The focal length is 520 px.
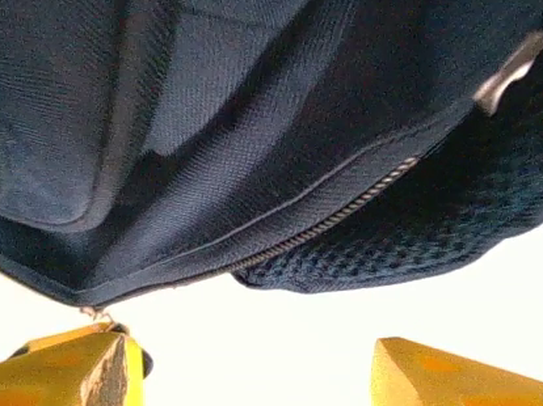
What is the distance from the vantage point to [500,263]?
18.7 centimetres

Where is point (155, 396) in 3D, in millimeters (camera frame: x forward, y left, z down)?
(483, 109, 180)

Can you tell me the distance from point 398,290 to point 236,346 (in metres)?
0.140

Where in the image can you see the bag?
(221,58)

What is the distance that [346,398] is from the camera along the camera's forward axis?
12.47 inches

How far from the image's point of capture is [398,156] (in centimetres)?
10.5

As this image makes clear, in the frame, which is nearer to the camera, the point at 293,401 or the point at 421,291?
the point at 421,291

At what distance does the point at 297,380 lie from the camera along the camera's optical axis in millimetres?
327

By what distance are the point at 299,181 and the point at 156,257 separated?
52 millimetres

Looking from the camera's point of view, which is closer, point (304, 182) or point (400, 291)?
point (304, 182)

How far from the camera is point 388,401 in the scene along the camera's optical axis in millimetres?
88

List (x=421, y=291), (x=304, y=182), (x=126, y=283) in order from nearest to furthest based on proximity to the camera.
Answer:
(x=304, y=182) → (x=126, y=283) → (x=421, y=291)

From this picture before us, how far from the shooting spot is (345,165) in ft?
0.357

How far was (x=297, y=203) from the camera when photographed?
0.117 metres

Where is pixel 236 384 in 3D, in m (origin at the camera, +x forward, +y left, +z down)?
(0.372, 0.025, 0.129)

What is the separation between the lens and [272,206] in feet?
0.394

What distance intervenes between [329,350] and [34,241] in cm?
17.2
